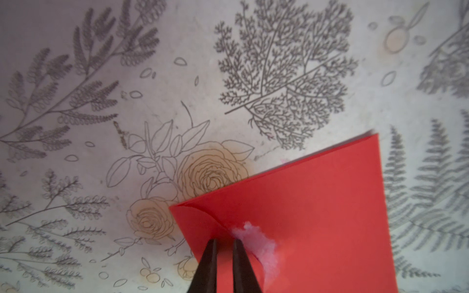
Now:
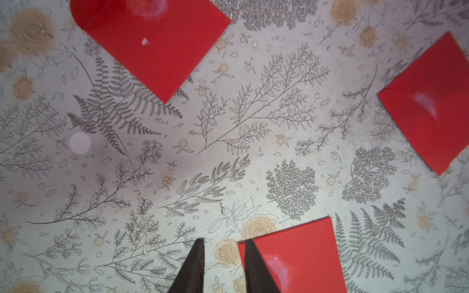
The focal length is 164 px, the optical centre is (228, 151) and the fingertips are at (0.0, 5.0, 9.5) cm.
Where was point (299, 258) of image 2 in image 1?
[300, 223]
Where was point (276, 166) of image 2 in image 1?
[242, 7]
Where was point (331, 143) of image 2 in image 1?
out of view
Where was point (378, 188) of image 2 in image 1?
out of view
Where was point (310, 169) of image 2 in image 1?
[341, 6]
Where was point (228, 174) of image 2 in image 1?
[116, 46]
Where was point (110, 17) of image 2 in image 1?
out of view
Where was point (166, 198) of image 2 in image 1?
out of view
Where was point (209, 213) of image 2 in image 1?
[97, 147]
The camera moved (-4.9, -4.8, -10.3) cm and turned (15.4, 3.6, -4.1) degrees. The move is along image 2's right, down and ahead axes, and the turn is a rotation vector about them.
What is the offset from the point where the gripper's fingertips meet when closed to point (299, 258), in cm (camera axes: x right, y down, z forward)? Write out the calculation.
In image 1: (300, 223)
Lens distortion: small, but non-square pixels can throw off triangulation
Estimated depth ≈ 18.2 cm
Right of the camera ≈ 7.9 cm
Down from the camera ≈ 11.1 cm
From the fingertips = (right, down, depth) - fingertips = (7.9, 11.1, 18.2) - (0.0, 5.0, 9.5) = (7.9, 6.1, 8.7) cm
Is that point where the fingertips would close? no
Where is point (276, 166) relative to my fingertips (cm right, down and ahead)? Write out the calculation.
In image 1: (242, 7)
Lens distortion: small
With the camera's turn undone = (242, 7) rotated by (-15.4, -3.6, 4.1) degrees = (237, 73)
Disparity in y = 73 - 166 = -93 px
Pixels from centre = 73 - 151 = -78 px
Depth = (focal length * move down - pixels from centre * move ahead) / disparity = (164 * (-4.8) - (-78) * (-10.3)) / (-93) = (-787.2 - 803.4) / (-93) = -1590.6 / (-93) = 17.1 cm
Right of the camera ≈ 5.0 cm
Down from the camera ≈ 1.4 cm
From the fingertips = (right, down, depth) - fingertips = (5.0, 1.4, 17.1) - (0.0, 5.0, 9.5) = (5.0, -3.6, 7.6) cm
Is that point where the fingertips would close? no
